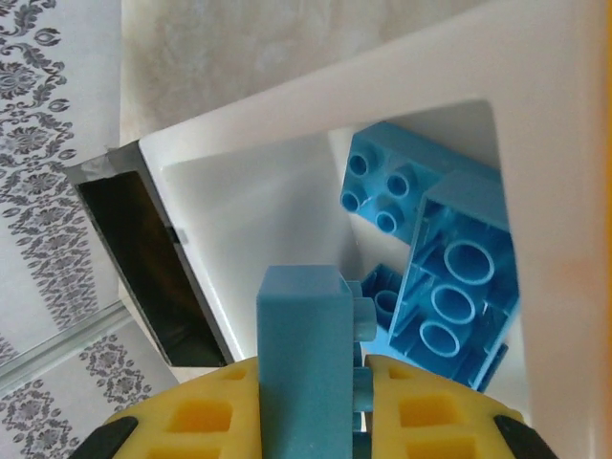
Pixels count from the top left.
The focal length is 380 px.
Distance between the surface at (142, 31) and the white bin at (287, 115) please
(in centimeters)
Around 22.1 cm, point to point.
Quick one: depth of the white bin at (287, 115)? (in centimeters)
It's 7.2 cm away.
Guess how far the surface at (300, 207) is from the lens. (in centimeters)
About 15.3 cm from the camera.
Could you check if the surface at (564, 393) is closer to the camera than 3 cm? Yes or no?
no
